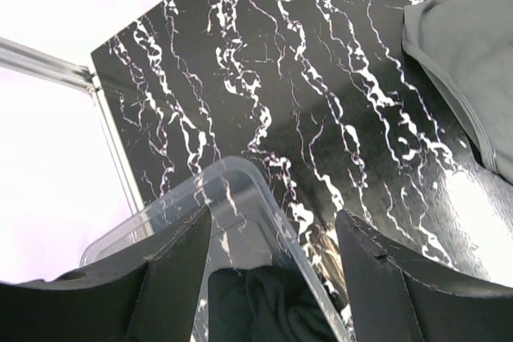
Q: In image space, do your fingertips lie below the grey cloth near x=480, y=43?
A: yes
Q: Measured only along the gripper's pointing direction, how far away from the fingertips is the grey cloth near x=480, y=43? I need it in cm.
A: 30.0 centimeters
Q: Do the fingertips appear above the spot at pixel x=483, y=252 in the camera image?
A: yes
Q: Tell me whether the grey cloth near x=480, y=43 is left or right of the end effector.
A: right
